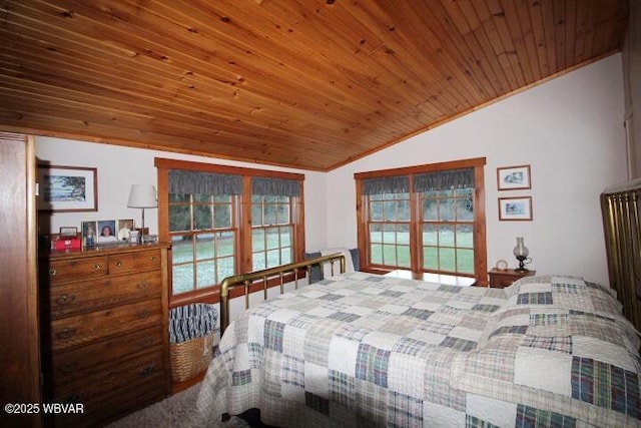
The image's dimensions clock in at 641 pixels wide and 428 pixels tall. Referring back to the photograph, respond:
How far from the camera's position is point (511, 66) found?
9.71 feet

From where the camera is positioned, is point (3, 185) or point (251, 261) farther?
point (251, 261)

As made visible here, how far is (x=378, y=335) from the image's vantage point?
1.51m

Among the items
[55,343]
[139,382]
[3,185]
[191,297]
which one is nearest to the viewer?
[3,185]

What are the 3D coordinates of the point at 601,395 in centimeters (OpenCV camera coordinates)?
(92, 59, 101)

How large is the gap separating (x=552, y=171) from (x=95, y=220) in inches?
178

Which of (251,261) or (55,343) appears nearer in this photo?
(55,343)

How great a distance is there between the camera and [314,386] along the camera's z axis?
1528 mm

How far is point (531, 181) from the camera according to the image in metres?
3.49

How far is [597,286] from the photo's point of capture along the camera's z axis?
1876mm

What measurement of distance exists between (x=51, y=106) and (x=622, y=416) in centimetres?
325

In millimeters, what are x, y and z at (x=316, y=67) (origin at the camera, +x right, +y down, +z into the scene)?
(-26, -1093, 2311)

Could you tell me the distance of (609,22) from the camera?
254 centimetres

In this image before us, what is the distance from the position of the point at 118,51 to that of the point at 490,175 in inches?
149

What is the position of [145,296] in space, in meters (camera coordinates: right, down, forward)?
(-1.35, 0.63, 2.38)

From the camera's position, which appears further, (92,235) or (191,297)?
(191,297)

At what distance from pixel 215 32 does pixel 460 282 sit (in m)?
3.66

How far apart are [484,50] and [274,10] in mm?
1832

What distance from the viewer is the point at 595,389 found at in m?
1.03

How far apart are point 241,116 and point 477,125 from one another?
112 inches

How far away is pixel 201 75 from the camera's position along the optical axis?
211cm

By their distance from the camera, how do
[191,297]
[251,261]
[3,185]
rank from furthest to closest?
[251,261]
[191,297]
[3,185]

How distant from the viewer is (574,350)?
115 centimetres
